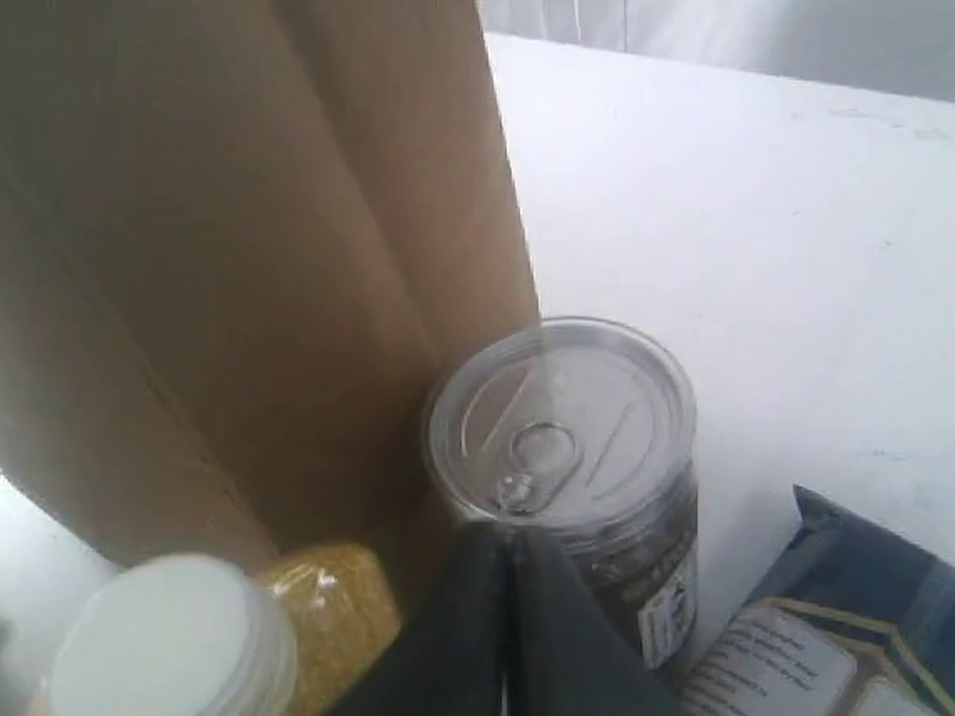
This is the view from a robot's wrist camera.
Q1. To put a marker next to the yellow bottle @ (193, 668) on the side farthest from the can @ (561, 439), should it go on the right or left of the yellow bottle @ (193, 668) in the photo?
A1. Left.

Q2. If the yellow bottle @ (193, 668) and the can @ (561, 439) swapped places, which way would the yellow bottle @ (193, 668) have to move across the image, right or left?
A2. Right.

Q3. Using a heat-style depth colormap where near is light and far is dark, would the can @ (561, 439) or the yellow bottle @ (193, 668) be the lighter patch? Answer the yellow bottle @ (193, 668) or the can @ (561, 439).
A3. The yellow bottle.

